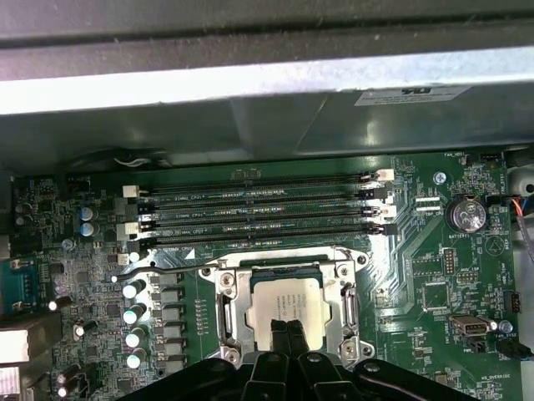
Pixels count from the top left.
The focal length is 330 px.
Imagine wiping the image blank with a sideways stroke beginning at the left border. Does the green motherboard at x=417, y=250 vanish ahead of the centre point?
No.
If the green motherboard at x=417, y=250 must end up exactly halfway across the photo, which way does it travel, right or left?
Left.
